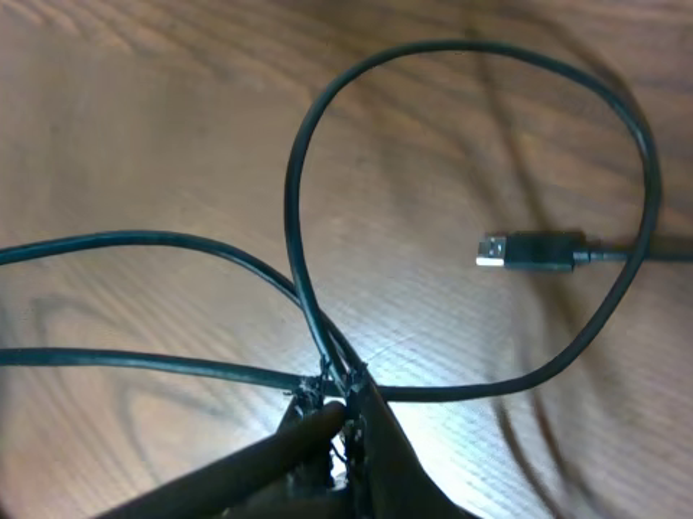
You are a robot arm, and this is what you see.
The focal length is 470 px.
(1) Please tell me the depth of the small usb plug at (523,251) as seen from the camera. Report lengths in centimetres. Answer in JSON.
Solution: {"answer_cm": 20.2}
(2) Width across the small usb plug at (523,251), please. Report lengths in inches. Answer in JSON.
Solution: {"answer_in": 0.6}
